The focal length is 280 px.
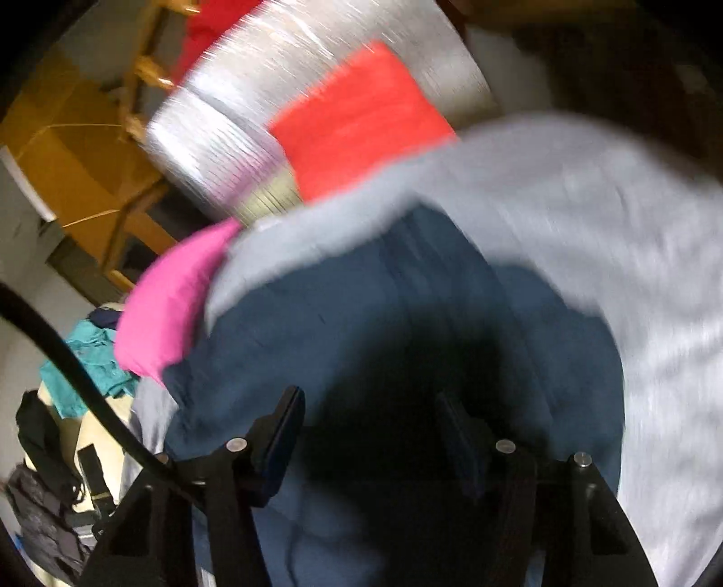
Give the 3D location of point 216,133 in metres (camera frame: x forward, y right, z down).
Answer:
(0.629, -0.467, -0.570)

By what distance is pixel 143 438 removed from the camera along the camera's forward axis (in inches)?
19.94

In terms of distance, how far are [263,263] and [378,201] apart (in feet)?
0.824

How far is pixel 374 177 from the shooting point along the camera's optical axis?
0.514 m

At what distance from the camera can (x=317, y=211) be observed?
0.537 metres

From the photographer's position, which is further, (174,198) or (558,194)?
(174,198)

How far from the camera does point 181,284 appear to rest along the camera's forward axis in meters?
0.479

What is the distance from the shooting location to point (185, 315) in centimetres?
48.2

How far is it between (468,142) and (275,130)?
52.6cm

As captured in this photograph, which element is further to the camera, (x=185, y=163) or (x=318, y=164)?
(x=185, y=163)

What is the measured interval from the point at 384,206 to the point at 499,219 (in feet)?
0.667

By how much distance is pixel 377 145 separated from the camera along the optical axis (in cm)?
51.5

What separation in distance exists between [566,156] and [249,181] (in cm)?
88.1

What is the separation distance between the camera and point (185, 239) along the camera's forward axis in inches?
31.56

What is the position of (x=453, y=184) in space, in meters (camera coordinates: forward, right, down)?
(0.349, 0.123, -0.188)

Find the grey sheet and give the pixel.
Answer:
(609,225)

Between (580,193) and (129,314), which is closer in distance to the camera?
(580,193)

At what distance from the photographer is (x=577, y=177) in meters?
0.224
